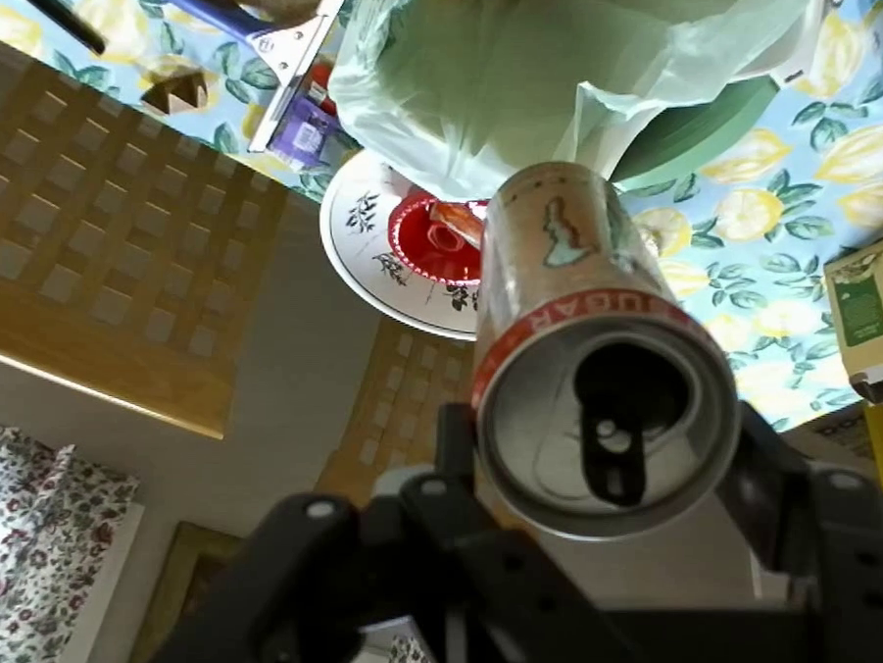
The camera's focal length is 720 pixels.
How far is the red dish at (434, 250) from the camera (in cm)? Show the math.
Physical span ≈ 6.7 cm
Opposite edges: (409, 267), (452, 231)
Span in the image = √((452 − 409)² + (267 − 231)²) = 56 px
Depth = focal length × physical span / span in the image = 720 × 6.7 / 56 = 86.1 cm
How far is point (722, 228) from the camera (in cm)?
81.5
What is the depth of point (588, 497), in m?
0.15
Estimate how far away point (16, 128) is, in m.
0.87
